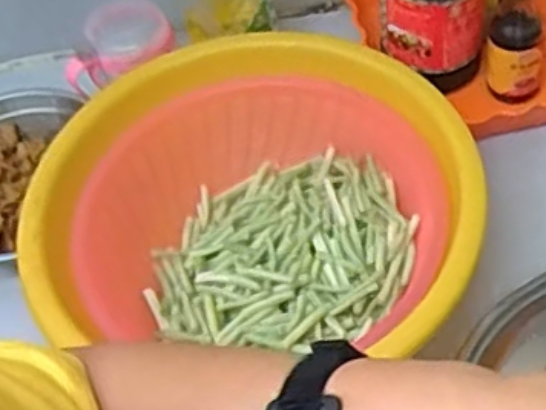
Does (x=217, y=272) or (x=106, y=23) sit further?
(x=106, y=23)

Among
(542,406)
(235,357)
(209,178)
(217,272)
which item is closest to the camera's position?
(542,406)

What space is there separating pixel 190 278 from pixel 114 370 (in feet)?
1.090

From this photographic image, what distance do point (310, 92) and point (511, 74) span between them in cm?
19.8

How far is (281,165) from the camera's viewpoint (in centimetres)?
79.5

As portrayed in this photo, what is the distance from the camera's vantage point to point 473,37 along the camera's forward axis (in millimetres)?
801

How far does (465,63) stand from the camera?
0.829m

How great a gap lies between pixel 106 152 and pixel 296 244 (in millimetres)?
172

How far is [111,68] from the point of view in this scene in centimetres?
83.5

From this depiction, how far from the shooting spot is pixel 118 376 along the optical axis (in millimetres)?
399

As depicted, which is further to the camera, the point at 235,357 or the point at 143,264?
the point at 143,264

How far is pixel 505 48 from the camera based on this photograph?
78.4cm

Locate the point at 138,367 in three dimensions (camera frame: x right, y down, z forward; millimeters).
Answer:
(-61, 75, 402)

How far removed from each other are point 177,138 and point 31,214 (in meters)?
0.144

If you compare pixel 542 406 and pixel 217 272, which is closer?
pixel 542 406

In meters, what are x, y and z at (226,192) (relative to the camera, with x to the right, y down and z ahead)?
(-0.041, -0.011, 0.791)

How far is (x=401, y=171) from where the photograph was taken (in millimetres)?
769

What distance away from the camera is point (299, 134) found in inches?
30.70

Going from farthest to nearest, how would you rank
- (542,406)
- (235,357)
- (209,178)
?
(209,178)
(235,357)
(542,406)

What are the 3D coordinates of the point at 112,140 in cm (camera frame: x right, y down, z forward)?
(-13.1, -5.3, 73.1)

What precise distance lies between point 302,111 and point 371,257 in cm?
15.6

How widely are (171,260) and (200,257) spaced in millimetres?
45

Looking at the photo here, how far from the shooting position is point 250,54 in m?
0.764
